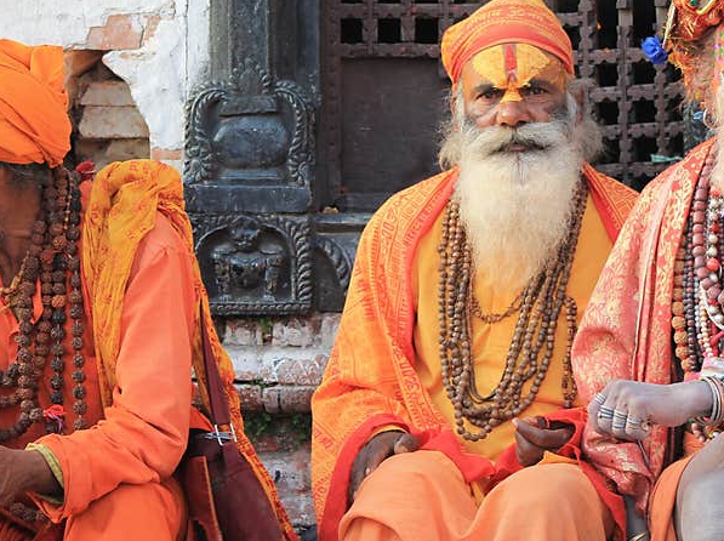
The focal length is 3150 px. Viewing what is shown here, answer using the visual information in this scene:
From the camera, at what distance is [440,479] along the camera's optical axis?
27.0 ft

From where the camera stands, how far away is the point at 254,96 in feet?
38.9

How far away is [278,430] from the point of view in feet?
40.0

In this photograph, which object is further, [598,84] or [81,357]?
[598,84]

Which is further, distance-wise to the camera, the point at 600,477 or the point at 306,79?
the point at 306,79

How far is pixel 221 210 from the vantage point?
466 inches

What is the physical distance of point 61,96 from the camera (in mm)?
8650

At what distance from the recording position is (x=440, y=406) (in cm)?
911

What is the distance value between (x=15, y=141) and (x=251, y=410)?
3889mm

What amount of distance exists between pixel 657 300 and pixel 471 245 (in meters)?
1.13

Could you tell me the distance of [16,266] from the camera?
8.62m

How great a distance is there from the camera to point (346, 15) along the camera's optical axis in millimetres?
12296

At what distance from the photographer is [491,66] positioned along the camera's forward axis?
9.41 meters

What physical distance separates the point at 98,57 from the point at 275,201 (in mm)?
1063

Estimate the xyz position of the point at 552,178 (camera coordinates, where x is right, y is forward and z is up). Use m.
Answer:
(0.56, 9.31, 0.27)

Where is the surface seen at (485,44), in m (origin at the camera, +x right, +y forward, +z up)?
(0.37, 9.48, 0.68)

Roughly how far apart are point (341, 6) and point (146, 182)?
3.75 metres

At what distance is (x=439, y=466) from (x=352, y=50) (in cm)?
428

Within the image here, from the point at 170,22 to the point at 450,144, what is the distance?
2450mm

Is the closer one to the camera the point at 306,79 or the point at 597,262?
the point at 597,262

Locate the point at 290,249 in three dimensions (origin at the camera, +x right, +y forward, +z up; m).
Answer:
(-0.27, 11.91, 0.08)
